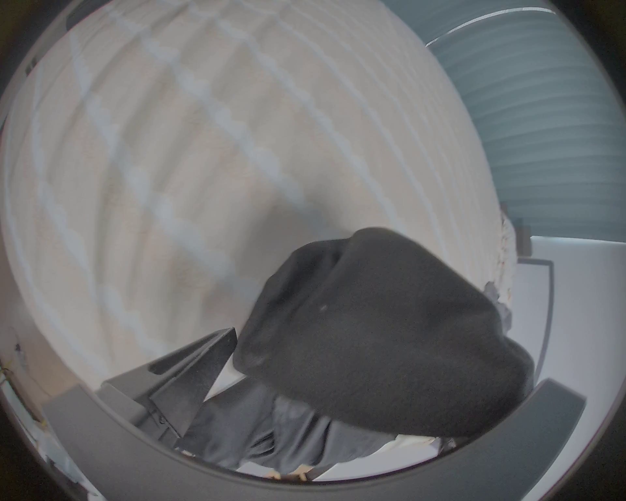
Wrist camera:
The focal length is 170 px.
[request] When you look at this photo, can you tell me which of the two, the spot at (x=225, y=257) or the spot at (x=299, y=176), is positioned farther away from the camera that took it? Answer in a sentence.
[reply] Between the spot at (x=299, y=176) and the spot at (x=225, y=257), the one that lies farther from the camera is the spot at (x=299, y=176).
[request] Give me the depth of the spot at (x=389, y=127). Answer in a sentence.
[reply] The distance between the camera and the spot at (x=389, y=127) comes out to 177 millimeters.
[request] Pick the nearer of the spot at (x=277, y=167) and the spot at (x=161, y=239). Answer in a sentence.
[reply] Of the spot at (x=277, y=167) and the spot at (x=161, y=239), the one in front from the camera's view is the spot at (x=161, y=239).
